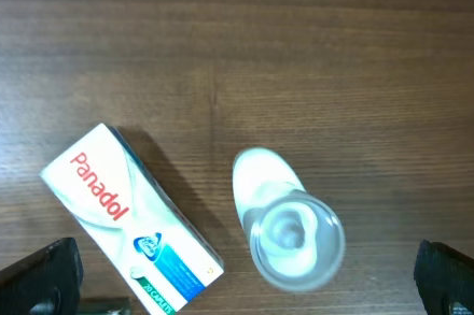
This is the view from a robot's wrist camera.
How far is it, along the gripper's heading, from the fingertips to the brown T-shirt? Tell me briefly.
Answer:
I can't find the brown T-shirt in this picture.
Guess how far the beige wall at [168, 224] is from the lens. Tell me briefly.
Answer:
The camera can't see the beige wall from here.
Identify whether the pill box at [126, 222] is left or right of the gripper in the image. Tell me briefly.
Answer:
left
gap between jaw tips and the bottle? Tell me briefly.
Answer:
1.7 cm away.
